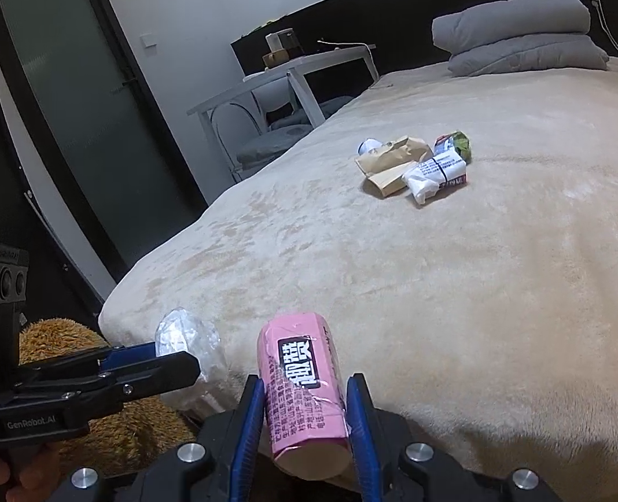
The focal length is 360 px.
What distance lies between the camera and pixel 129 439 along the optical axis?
0.278 meters

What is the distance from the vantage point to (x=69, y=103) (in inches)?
49.22

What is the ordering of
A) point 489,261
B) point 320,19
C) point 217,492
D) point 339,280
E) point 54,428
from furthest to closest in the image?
point 320,19, point 339,280, point 489,261, point 54,428, point 217,492

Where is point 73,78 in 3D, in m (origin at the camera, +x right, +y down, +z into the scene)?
(-1.078, -0.859, 1.255)

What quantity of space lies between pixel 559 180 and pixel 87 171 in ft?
5.431

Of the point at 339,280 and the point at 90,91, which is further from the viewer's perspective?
the point at 90,91

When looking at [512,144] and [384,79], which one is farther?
[384,79]

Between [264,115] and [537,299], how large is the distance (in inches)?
81.57

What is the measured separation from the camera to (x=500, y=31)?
1.010 m

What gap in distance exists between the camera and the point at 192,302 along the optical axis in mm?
359

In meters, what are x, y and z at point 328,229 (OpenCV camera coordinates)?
(0.021, -0.023, 0.383)

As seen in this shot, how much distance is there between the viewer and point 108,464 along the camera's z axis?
24.3cm

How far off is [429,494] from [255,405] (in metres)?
0.056

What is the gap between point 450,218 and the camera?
1.049 ft

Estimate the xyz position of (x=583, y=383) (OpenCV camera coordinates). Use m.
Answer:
(0.160, 0.069, 0.149)

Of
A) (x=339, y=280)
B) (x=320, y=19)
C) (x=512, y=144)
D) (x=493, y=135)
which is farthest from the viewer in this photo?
(x=320, y=19)

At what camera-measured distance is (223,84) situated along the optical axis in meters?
2.083

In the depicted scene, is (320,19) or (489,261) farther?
(320,19)

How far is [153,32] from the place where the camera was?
5.246 feet

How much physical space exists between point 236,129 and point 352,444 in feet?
6.203

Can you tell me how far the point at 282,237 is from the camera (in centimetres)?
40.6

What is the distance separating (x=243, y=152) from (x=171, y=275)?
1315 millimetres

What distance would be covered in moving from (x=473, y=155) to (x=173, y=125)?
1.734 meters
